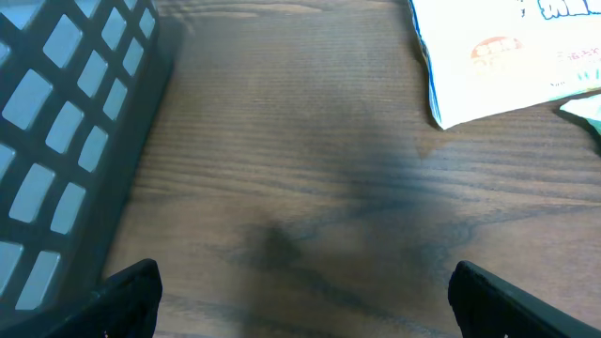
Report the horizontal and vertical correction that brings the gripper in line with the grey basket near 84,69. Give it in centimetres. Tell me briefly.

Shift it 11.5 cm to the left and 5.0 cm up.

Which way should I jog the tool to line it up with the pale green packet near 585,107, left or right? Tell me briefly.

Going by the photo, right.

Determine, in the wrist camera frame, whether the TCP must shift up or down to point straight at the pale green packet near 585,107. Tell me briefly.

In the picture, up.

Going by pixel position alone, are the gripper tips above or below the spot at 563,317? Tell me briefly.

In the picture, the gripper tips are above the spot at 563,317.

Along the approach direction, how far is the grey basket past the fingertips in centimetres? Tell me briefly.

The grey basket is 9.7 cm ahead.

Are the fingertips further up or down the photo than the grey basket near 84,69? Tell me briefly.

In the photo, the fingertips appear further down.

